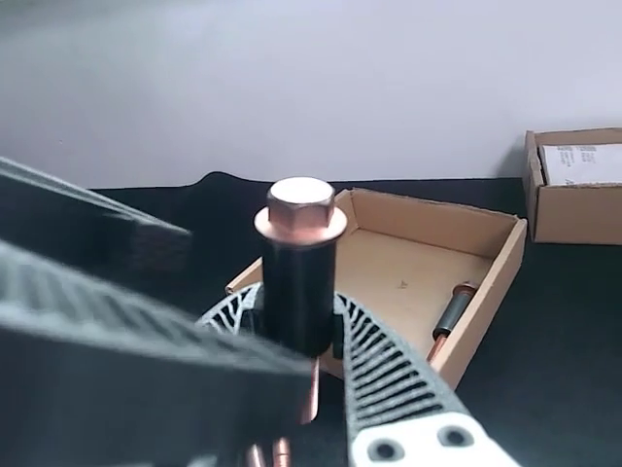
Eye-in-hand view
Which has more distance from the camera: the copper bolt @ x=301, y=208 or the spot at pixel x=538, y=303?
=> spot at pixel x=538, y=303
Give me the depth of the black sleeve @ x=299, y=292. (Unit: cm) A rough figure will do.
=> 11
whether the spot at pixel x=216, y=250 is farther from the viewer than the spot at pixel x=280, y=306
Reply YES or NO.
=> YES
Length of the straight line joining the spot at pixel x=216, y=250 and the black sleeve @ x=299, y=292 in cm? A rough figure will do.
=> 33
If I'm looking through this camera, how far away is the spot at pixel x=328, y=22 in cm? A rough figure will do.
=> 43
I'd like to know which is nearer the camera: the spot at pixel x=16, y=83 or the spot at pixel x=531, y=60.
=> spot at pixel x=531, y=60
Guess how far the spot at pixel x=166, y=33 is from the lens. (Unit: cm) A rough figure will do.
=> 48
